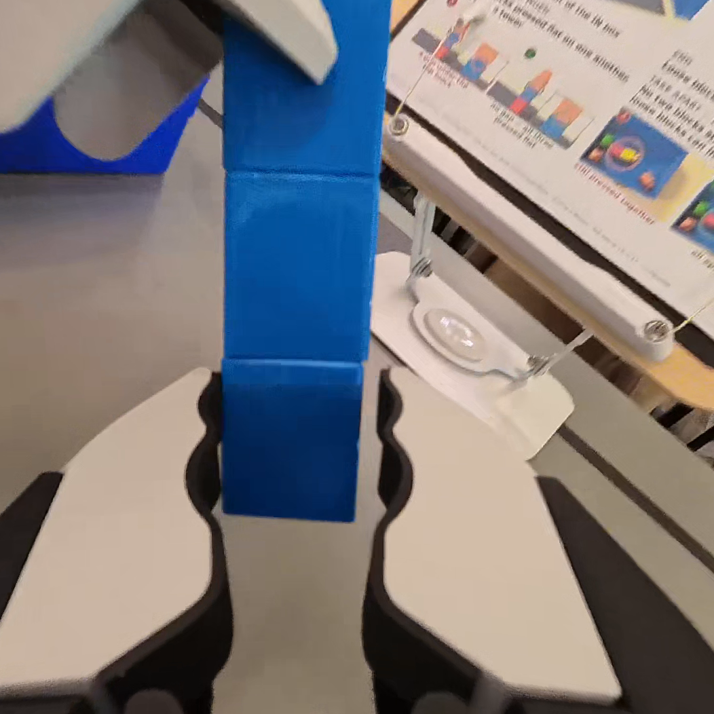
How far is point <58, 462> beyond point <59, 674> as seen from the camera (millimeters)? 163
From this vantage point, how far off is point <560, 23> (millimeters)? 365
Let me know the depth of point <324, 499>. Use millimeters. 122
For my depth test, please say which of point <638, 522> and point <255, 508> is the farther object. point <638, 522>
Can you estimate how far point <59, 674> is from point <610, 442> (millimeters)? 518
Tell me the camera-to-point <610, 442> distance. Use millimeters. 505
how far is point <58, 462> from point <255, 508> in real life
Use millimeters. 144
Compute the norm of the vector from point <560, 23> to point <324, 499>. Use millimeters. 355
